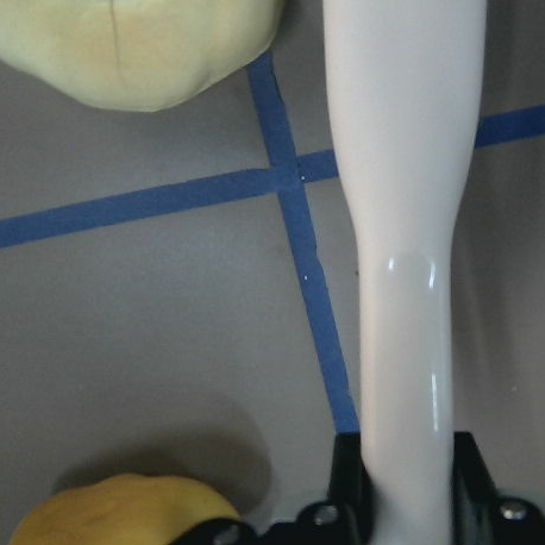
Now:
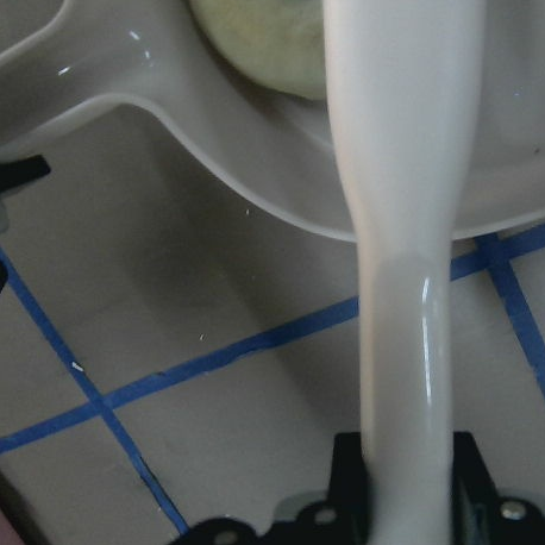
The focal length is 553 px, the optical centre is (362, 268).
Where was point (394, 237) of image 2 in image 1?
moved
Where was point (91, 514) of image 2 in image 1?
out of view
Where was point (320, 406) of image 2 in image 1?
out of view
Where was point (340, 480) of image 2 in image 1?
on the gripper
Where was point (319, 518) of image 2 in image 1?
on the gripper
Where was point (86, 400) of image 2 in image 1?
out of view
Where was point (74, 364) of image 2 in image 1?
out of view
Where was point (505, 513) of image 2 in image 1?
on the gripper
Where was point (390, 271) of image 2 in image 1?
moved
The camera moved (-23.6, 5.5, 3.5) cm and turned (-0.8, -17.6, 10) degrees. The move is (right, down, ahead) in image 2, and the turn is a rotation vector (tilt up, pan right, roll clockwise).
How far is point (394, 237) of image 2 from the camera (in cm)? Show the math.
Match in image 1: it moved, so can't triangulate
Depth by eye ≈ 12.9 cm
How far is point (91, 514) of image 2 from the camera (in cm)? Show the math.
Match in image 1: out of view, so can't triangulate
Depth by eye ≈ 35.2 cm
